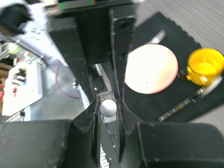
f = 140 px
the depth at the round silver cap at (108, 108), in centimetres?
12.2 cm

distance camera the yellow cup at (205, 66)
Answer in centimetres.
44.2 cm

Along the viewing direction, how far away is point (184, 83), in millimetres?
459 mm

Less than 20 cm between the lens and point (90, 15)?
yes

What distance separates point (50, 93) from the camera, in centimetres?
73.8 cm

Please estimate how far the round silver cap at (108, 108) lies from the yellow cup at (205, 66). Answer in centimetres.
45.0 cm

